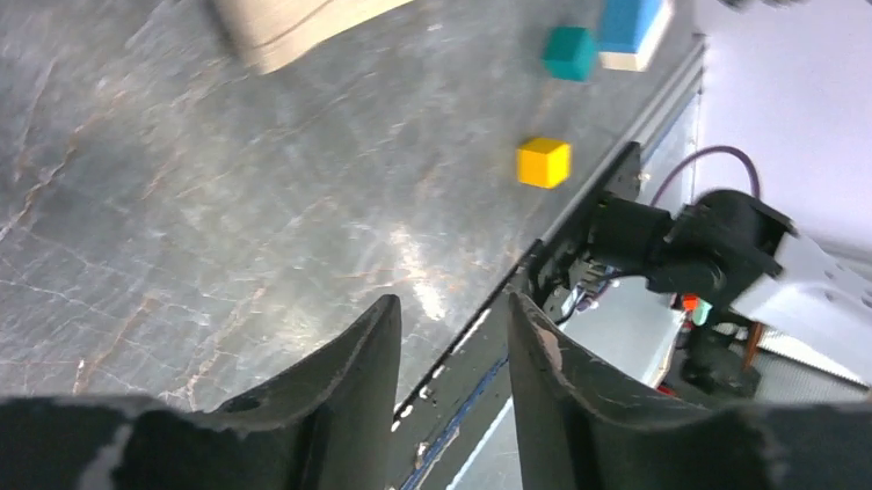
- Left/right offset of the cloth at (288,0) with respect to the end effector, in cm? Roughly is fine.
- Something like 6 centimetres left.
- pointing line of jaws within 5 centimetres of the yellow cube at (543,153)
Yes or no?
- No
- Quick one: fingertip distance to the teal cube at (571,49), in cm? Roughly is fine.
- 24 centimetres, roughly.
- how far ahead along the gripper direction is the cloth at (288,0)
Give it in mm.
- About 97 millimetres.
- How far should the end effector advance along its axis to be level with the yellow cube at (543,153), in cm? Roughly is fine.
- The yellow cube at (543,153) is 18 centimetres ahead.
